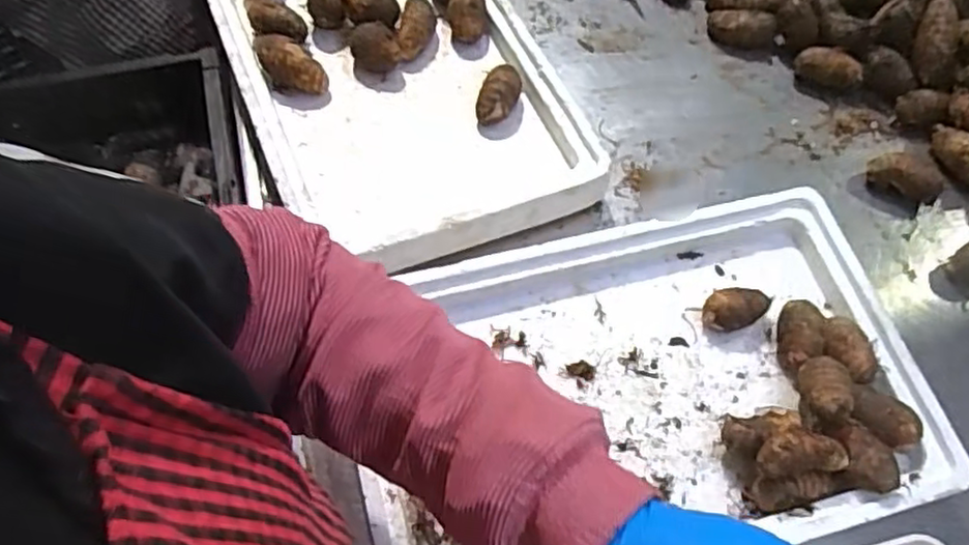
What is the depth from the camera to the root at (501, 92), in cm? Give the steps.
Edge pixels: (510, 64), (483, 129)
Physical size parallel to the image plane ≈ 7.0 cm
Size in pixels = √((510 - 483)² + (129 - 64)²) = 70 px
Focal length ≈ 700 px
Depth = focal length · physical size / size in pixels = 700 · 7.0 / 70 = 70.0 cm
